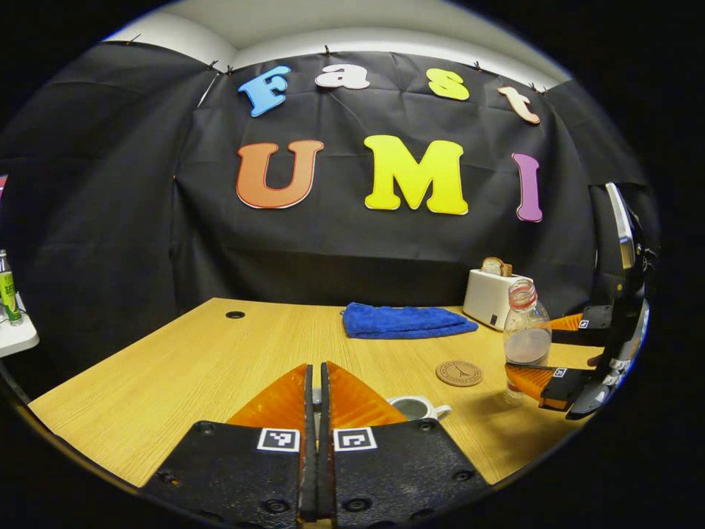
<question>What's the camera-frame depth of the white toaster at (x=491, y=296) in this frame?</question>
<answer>55.5 cm</answer>
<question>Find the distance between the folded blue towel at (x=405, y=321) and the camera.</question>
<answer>53.9 cm</answer>
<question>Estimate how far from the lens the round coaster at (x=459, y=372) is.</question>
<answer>34.0 cm</answer>
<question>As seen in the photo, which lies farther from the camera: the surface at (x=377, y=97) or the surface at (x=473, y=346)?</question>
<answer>the surface at (x=377, y=97)</answer>
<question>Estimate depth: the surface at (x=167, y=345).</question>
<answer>30.8 cm</answer>
